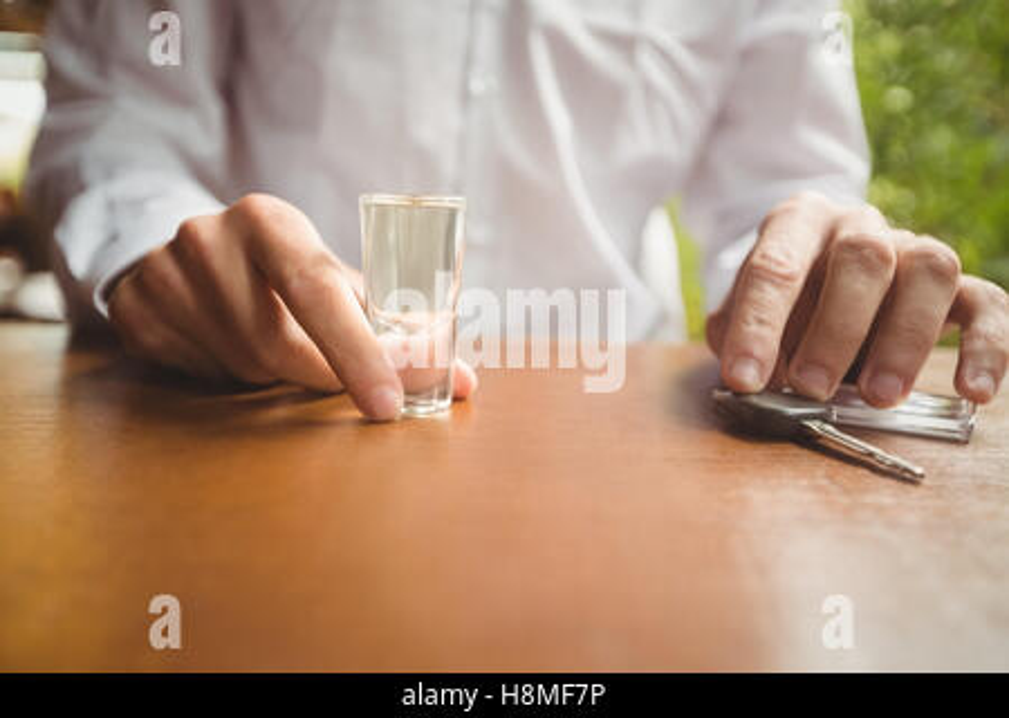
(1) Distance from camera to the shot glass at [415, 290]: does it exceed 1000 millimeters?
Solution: No
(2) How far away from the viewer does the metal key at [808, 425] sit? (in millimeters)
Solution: 484 millimeters
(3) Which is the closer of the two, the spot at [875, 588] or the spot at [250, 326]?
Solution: The spot at [875, 588]
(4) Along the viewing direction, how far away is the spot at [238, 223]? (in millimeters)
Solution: 521 millimeters
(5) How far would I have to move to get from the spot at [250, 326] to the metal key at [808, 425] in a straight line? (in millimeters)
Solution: 253 millimeters
